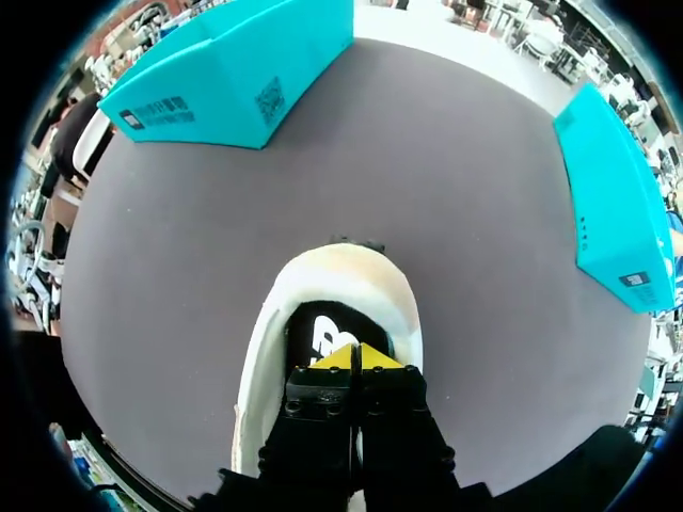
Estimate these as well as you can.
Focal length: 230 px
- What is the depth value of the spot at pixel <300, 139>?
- 20.8 centimetres
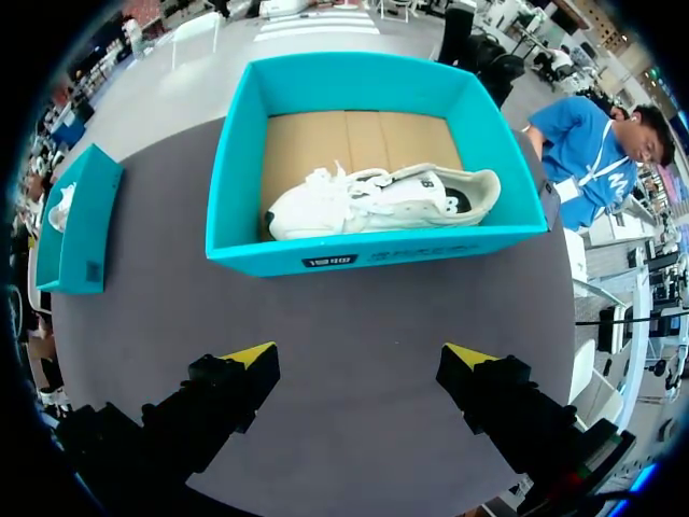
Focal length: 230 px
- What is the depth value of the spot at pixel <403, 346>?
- 30.4 centimetres
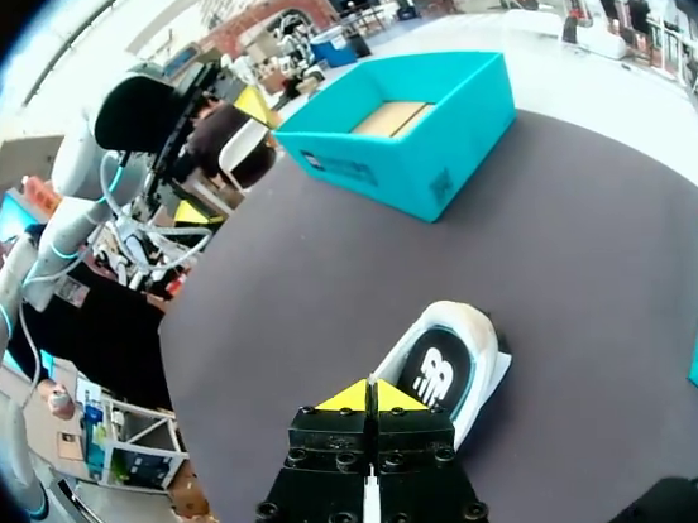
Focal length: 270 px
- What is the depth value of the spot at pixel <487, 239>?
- 30.0 centimetres
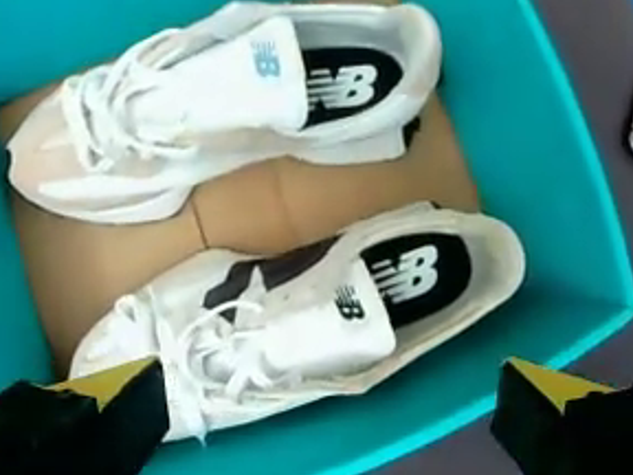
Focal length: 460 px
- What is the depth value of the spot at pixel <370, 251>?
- 29.2 centimetres
